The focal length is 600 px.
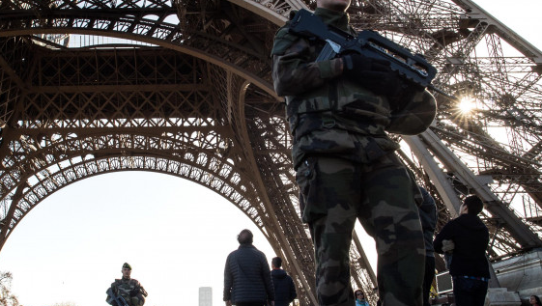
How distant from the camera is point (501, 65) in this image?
1423 centimetres

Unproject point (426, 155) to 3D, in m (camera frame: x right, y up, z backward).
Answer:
(2.96, -0.05, -11.41)

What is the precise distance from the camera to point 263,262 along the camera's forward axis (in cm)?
664

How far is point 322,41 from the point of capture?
286cm

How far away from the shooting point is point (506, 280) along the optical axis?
11.3m

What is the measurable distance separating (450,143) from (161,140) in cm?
2111

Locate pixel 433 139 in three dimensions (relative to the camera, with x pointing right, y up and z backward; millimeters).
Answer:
(3128, 261, -11555)

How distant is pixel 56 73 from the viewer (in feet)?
90.1

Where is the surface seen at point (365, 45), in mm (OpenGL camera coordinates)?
(443, 502, -2802)

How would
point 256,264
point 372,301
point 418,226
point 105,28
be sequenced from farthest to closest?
1. point 372,301
2. point 105,28
3. point 256,264
4. point 418,226

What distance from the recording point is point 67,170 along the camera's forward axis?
1275 inches

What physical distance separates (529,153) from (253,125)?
631 inches

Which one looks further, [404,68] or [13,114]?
[13,114]

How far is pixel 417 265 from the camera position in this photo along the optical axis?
2.47 metres

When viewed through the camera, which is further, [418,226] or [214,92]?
[214,92]

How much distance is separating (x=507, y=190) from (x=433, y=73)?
9.39m

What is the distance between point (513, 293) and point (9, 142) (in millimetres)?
24758

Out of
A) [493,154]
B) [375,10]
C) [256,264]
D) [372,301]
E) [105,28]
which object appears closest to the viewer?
[256,264]

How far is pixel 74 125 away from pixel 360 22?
63.5 ft

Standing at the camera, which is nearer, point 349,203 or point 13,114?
point 349,203

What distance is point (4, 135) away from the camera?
91.9 feet

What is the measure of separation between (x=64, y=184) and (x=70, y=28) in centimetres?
1666

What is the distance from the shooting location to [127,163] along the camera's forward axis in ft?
109
